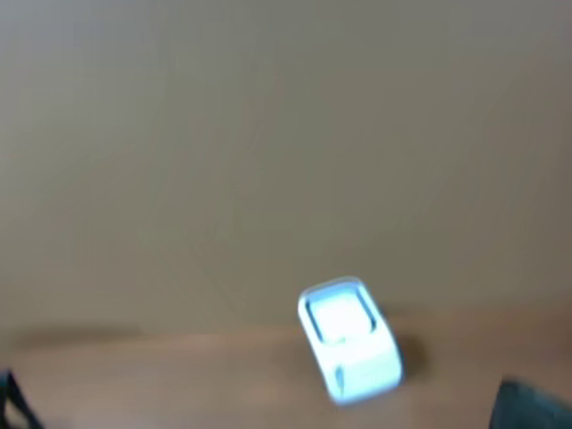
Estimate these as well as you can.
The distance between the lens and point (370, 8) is 61 centimeters.
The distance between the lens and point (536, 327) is 66 centimeters.
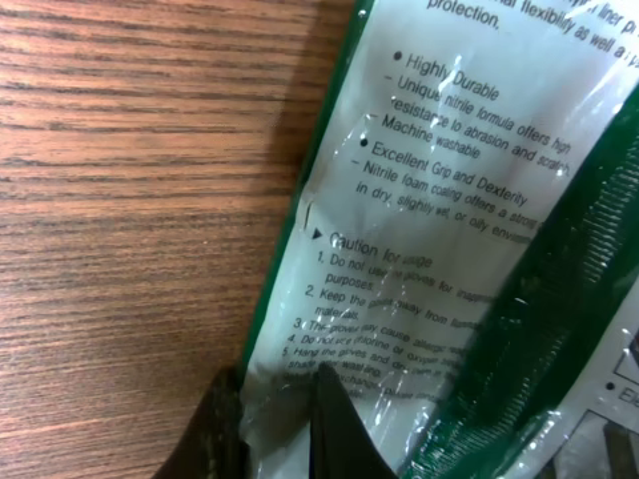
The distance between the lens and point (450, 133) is 8 centimeters.
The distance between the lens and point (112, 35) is 7 centimeters.
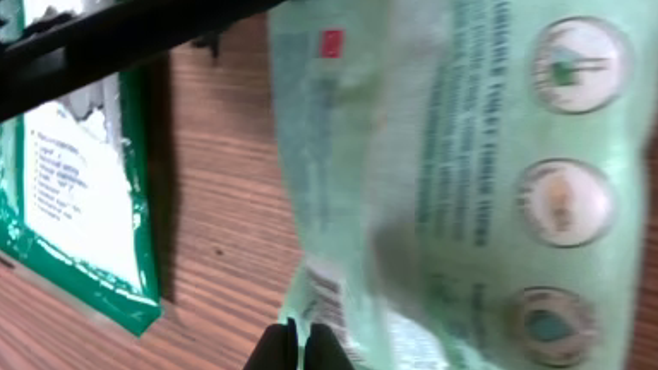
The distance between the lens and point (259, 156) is 15 centimeters.
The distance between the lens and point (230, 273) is 18 centimeters.
